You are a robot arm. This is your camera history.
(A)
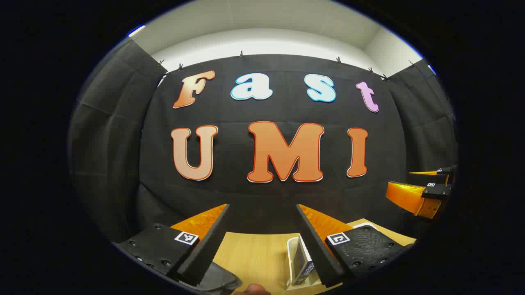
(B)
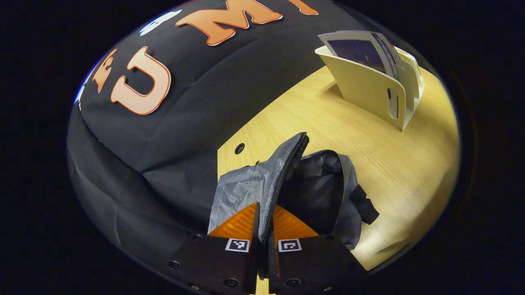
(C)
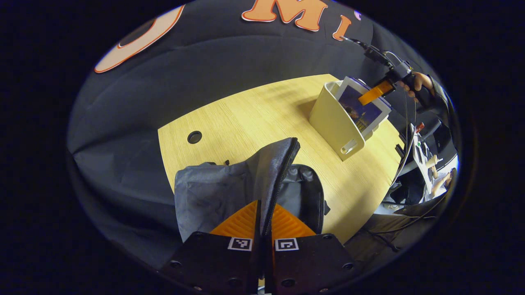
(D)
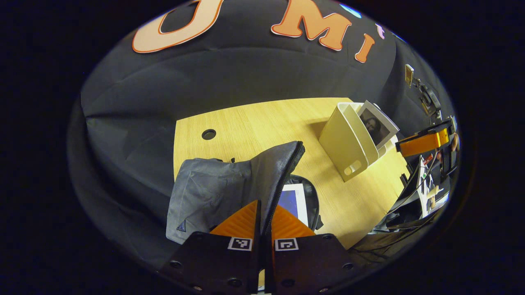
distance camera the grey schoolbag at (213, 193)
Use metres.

Roughly 0.312 m from the viewpoint.

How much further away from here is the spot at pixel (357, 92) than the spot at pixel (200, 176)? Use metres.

Just about 0.418 m.

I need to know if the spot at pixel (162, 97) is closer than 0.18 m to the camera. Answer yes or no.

no

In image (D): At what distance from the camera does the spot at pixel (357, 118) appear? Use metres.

I'd estimate 0.355 m.

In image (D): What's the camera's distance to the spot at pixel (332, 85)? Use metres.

0.622 m, roughly.

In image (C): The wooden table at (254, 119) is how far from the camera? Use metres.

About 0.475 m from the camera.

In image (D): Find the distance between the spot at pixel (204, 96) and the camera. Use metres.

That's 0.451 m.

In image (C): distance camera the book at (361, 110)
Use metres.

I'd estimate 0.288 m.

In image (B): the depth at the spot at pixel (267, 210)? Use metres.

Depth: 0.100 m.

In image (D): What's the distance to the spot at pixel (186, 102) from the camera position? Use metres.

Depth: 0.435 m.

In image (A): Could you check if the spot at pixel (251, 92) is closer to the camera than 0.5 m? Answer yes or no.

no

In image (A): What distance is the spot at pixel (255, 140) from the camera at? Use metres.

Looks like 0.624 m.

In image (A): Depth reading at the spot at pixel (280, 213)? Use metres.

Approximately 0.629 m.

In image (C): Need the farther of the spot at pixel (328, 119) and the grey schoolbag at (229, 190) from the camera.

Farther: the spot at pixel (328, 119)

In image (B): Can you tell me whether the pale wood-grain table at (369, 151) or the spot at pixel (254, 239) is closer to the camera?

The nearer one is the spot at pixel (254, 239).

